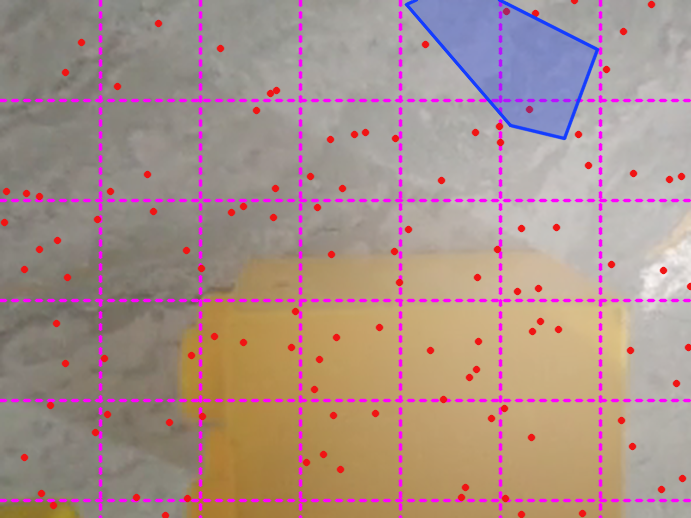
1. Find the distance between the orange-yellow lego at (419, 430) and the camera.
approx. 90 millimetres
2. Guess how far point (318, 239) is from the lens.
approx. 116 millimetres
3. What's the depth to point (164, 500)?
approx. 120 millimetres
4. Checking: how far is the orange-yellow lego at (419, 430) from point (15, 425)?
approx. 56 millimetres
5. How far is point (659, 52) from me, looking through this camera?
approx. 114 millimetres
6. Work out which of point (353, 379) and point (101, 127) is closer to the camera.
point (353, 379)
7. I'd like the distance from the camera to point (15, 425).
approx. 118 millimetres
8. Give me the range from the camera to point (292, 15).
approx. 111 millimetres
